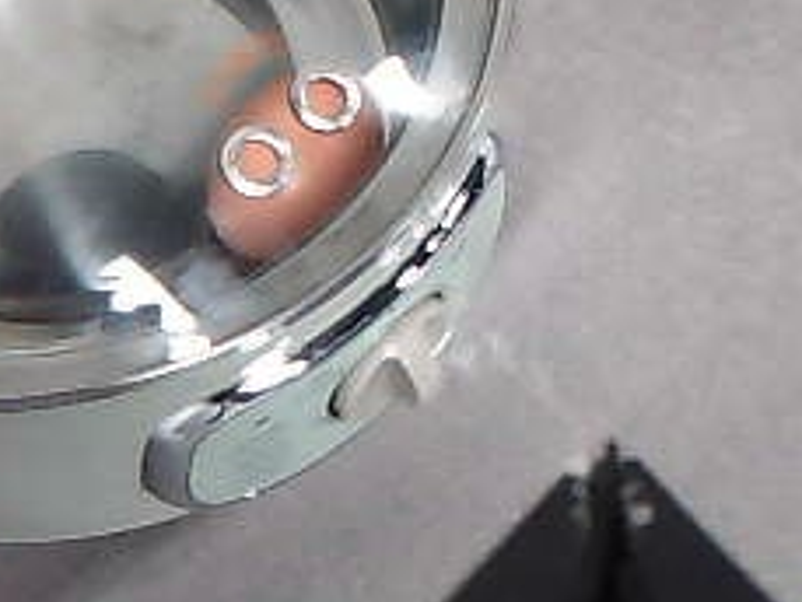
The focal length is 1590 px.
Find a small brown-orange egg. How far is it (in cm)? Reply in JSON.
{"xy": [306, 141], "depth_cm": 40.5}
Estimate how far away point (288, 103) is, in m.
0.42
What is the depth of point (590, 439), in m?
0.50
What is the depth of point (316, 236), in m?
0.37
